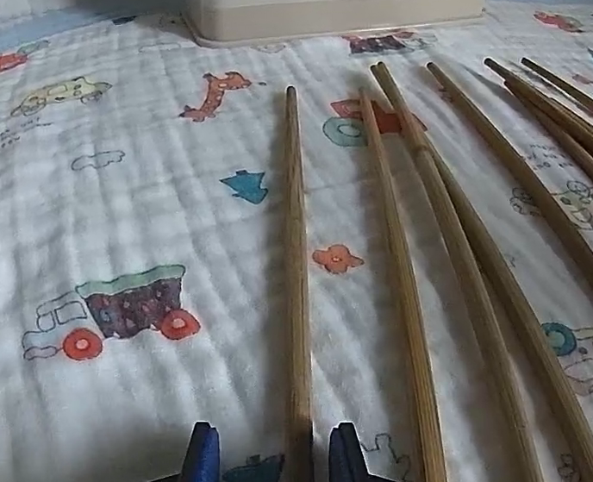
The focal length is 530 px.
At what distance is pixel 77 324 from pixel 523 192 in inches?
6.66

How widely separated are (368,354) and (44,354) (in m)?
0.093

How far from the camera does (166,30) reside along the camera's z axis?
28.3 cm

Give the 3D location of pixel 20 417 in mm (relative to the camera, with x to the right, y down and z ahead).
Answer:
(-75, 46, 125)

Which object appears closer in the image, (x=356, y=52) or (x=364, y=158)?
(x=364, y=158)

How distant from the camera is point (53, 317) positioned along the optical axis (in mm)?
148

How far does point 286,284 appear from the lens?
0.524 ft

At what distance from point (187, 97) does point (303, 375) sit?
147 mm

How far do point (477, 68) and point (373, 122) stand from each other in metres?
0.096

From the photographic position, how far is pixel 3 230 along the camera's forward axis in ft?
0.563

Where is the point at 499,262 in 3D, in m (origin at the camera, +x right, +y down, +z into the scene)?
(0.067, 0.006, 0.167)

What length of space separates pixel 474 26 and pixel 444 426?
27.2 cm

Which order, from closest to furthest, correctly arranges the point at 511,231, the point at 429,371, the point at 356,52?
the point at 429,371
the point at 511,231
the point at 356,52

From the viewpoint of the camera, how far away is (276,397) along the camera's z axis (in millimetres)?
135

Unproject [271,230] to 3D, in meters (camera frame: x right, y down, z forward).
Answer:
(-0.008, -0.003, 0.176)

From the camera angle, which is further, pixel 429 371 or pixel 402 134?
pixel 402 134

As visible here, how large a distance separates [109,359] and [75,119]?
0.127 meters

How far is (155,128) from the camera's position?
0.213 metres

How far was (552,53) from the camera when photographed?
0.987 ft

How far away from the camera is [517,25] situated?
0.325m

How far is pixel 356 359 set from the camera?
14.4 centimetres

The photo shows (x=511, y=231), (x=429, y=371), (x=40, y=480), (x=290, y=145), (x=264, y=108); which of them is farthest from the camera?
(x=264, y=108)

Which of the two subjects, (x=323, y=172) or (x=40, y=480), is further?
(x=323, y=172)
